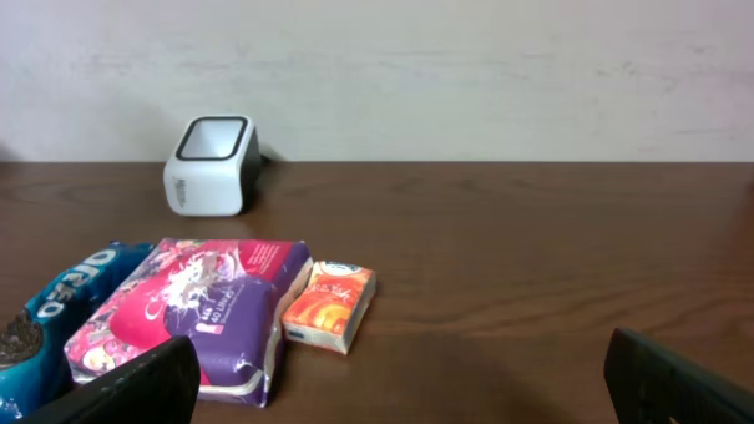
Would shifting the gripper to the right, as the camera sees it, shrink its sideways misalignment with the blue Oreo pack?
No.
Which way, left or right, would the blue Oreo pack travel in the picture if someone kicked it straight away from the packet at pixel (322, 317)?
Left.
